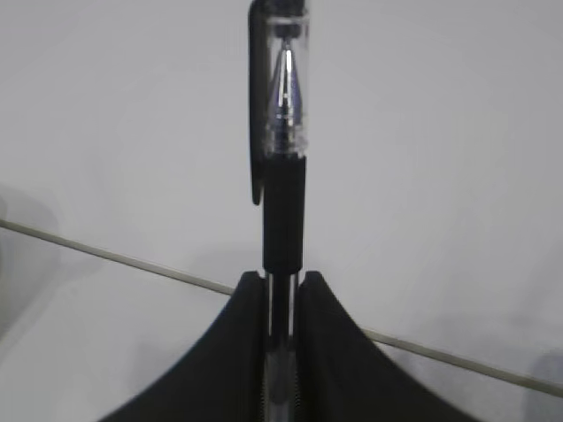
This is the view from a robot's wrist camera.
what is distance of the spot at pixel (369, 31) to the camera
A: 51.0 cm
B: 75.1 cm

A

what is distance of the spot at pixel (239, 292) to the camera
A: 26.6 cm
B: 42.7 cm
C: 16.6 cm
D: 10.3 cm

D

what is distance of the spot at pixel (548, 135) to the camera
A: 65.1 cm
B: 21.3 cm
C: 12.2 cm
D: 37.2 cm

D

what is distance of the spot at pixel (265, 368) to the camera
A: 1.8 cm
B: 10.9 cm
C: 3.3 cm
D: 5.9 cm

B

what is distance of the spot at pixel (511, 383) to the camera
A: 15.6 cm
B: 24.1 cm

B

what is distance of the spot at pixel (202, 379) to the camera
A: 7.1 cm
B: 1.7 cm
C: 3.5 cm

A

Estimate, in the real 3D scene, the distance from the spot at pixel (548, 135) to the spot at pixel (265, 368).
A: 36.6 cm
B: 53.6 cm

A

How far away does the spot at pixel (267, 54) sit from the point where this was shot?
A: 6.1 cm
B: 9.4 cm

B

